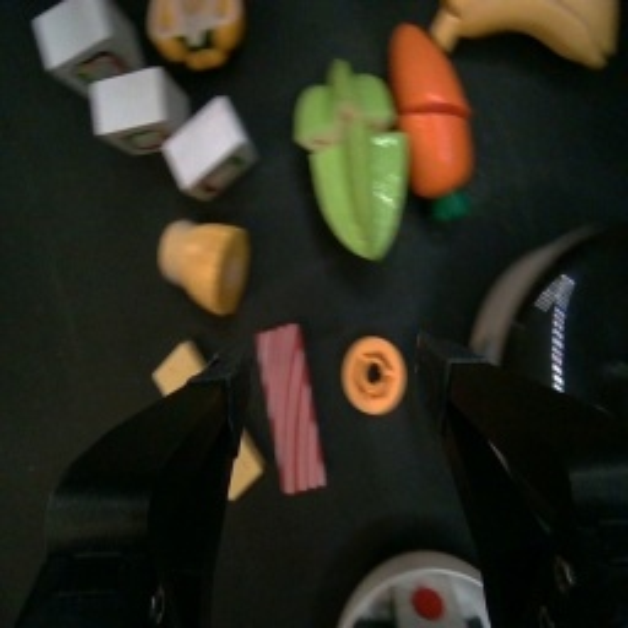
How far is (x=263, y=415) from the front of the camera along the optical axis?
298mm

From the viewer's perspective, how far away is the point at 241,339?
0.30m

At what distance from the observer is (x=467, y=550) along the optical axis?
0.29 meters

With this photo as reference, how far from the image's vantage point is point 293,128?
298 mm
